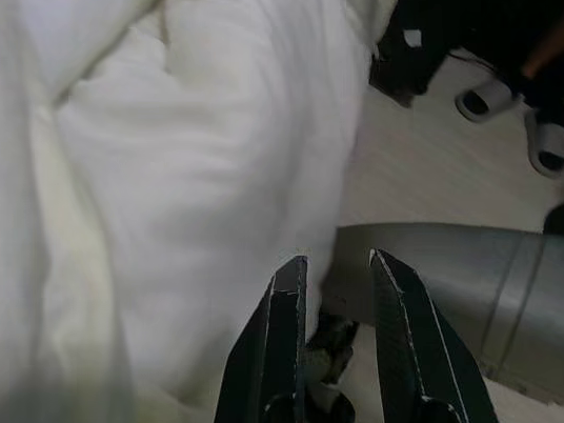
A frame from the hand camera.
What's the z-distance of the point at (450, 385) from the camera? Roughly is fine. Roughly 0.07 metres.
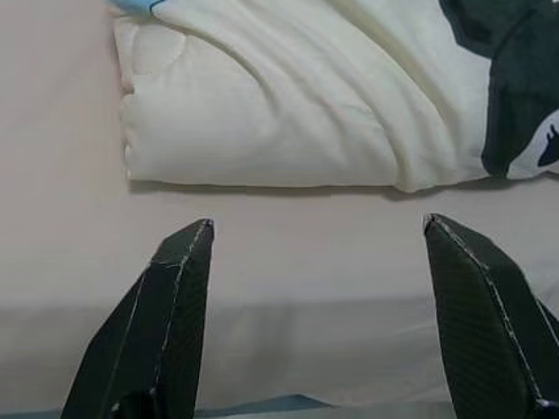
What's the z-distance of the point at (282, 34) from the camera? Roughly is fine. Roughly 0.26 metres.
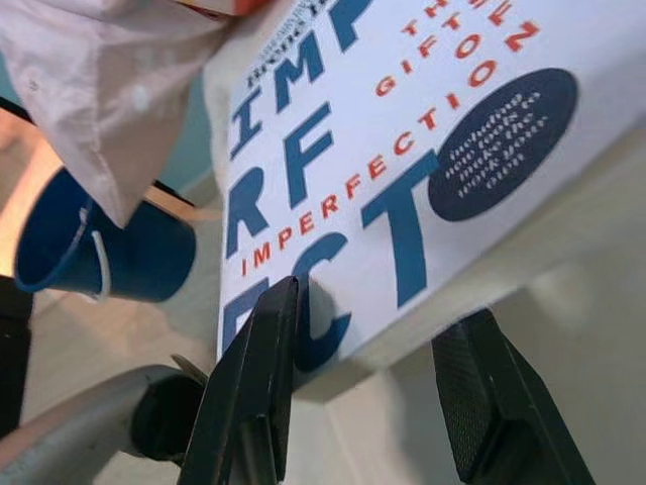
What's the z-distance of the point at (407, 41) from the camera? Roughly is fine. Roughly 0.13 metres.
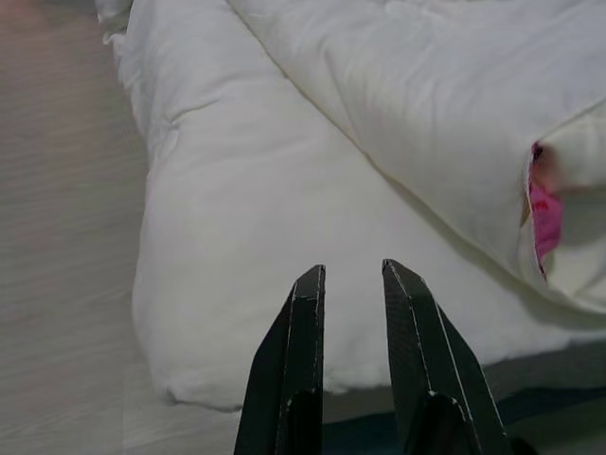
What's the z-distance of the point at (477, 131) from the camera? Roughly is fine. Roughly 0.20 metres.
